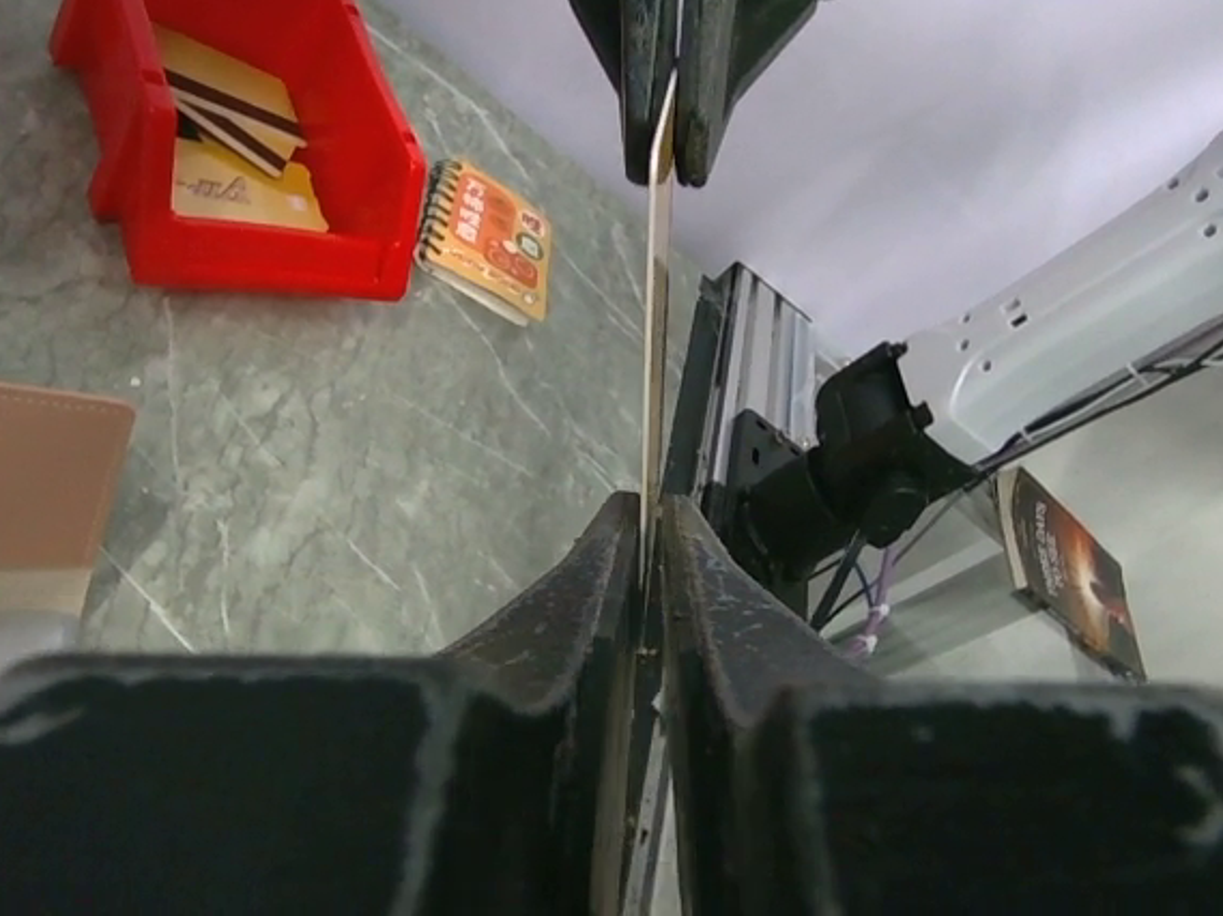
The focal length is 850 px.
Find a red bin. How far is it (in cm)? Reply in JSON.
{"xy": [276, 7], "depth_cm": 43.1}
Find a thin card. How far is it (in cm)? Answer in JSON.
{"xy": [663, 151], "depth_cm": 12.5}
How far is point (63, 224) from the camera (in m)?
0.345
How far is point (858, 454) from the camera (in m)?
0.458
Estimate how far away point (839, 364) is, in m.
0.772
